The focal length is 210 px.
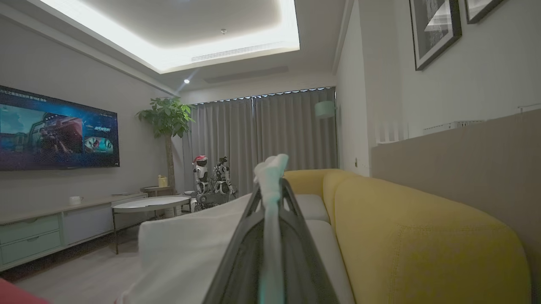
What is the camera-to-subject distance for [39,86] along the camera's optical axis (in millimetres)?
1931

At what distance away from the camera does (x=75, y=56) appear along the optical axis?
232.2cm

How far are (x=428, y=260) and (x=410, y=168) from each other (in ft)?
2.30

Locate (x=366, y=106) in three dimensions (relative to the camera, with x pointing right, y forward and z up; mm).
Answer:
(793, 1718, 521)

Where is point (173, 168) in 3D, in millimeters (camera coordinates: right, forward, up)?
(-1651, 3500, 8)

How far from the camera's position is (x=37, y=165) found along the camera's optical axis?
1832mm

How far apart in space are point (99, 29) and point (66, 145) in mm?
1451

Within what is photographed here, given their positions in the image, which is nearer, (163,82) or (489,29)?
(489,29)

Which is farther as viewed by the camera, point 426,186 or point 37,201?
point 37,201

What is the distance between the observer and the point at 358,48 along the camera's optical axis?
1.86m

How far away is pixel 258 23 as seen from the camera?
8.400ft

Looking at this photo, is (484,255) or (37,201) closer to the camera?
(484,255)

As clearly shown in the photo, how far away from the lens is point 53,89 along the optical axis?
81.11 inches

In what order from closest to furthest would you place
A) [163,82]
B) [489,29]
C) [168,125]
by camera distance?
[489,29]
[168,125]
[163,82]

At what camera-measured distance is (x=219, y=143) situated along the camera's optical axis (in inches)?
161.10

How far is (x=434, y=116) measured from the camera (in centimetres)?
121.9

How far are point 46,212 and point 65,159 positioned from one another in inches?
25.20

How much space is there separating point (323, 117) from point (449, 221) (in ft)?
9.82

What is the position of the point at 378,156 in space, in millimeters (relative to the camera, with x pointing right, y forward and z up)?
(779, 1503, 89)

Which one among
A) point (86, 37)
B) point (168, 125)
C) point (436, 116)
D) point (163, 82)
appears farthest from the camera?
point (163, 82)

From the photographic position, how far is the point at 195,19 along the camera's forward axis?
2.45 m

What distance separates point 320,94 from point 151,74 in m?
2.91

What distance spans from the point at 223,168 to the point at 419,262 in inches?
135.22
